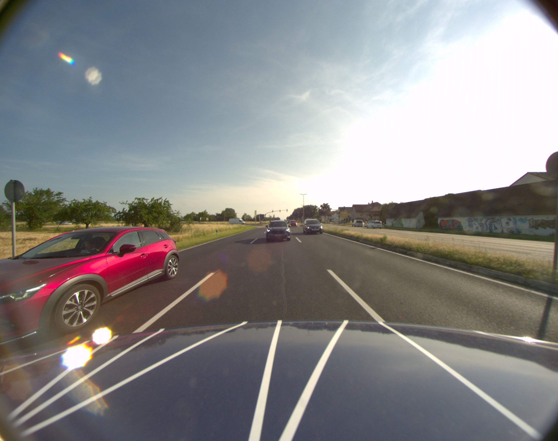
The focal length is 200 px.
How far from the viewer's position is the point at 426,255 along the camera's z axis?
24.5 feet

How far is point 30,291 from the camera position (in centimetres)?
260

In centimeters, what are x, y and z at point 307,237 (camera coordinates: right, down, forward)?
(253, 137, 1817)

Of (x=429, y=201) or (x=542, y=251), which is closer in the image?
(x=542, y=251)

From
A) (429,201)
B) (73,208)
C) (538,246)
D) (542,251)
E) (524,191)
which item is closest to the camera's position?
(542,251)

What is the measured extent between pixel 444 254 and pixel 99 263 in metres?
9.56

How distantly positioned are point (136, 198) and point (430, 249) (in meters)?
33.4

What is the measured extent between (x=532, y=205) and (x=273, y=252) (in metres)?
32.8

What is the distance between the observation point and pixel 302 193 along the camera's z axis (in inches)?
2076

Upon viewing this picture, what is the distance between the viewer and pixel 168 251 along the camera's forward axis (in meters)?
5.45

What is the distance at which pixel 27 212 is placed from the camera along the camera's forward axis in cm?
3063

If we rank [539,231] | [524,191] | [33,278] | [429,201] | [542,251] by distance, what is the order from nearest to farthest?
[33,278], [542,251], [539,231], [524,191], [429,201]

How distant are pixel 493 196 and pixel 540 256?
29.1 m

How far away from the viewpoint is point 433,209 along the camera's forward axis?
40028mm

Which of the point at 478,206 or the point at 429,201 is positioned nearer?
the point at 478,206

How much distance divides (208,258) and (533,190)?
125 ft

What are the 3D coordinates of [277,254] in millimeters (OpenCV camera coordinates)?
(-115, 1572, 9655)

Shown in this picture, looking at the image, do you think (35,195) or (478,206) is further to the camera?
(35,195)

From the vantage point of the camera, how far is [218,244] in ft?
47.5

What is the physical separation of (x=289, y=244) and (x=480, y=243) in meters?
13.8

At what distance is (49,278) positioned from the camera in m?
2.86

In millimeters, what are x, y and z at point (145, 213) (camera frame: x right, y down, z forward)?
(-18374, -1217, 26724)

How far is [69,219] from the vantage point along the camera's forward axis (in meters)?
29.8
